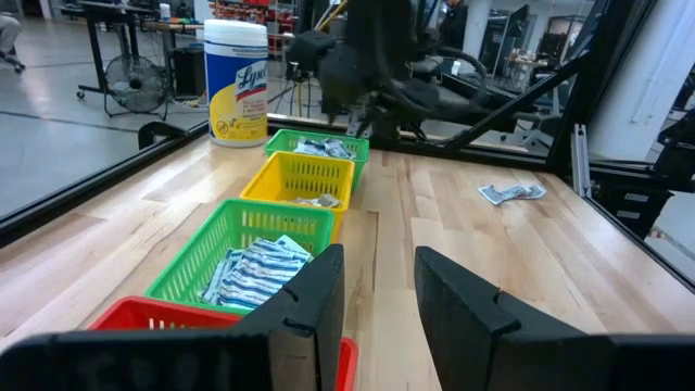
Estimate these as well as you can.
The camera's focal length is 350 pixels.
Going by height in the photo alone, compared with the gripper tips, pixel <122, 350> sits lower.
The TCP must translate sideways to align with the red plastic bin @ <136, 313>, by 6.0 inches to the left.
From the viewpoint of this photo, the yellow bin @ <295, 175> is 20.2 inches away.
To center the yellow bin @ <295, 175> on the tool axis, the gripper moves 3.6 inches to the left and 3.4 inches down.
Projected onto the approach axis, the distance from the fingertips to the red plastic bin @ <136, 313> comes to 3.6 inches.
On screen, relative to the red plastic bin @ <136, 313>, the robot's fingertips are higher.
